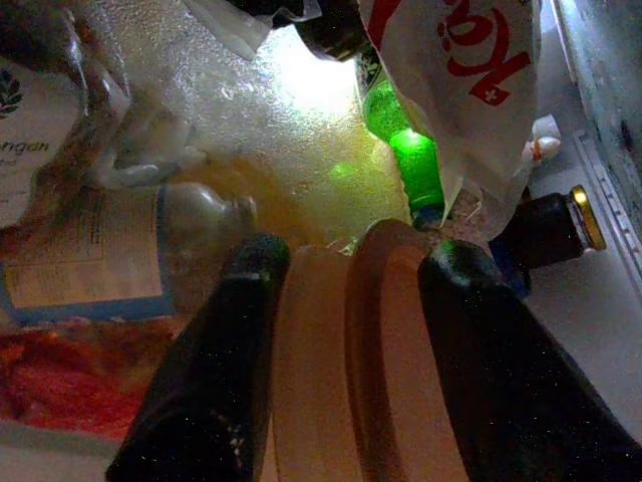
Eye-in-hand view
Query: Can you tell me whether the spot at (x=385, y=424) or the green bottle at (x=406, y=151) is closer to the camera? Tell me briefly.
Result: The spot at (x=385, y=424), it seems.
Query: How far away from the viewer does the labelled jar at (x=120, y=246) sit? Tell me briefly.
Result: Looks like 218 millimeters.
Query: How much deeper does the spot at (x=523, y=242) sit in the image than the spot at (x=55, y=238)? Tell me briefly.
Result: I'd say 227 millimeters.
